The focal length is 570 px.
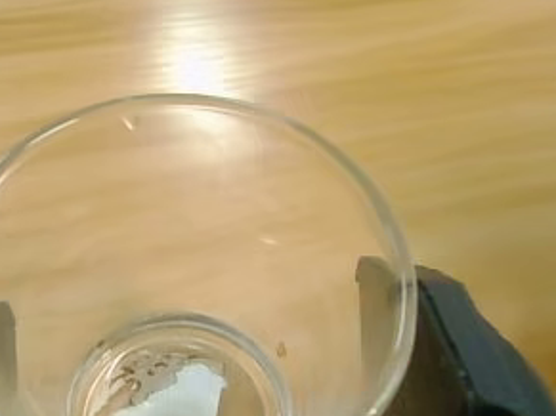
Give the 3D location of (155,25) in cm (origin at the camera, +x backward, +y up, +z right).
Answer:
(-26.0, 7.7, -5.3)

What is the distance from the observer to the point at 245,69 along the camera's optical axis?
25.3 centimetres

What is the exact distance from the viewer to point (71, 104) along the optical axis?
0.723 feet

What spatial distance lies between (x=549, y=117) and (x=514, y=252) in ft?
0.261

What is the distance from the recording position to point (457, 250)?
0.213m

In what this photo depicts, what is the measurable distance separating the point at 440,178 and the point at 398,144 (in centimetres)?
2.1

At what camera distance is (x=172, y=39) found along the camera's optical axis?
257 millimetres

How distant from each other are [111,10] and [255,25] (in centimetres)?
6.2

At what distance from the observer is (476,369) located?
0.090 meters

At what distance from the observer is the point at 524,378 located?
8.8 cm

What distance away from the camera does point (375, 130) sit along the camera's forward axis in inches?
9.64

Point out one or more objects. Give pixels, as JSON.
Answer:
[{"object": "clear glass cup", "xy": [174, 289]}]

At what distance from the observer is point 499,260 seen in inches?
8.43

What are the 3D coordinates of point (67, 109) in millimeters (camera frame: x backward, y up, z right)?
(-218, 38, -79)
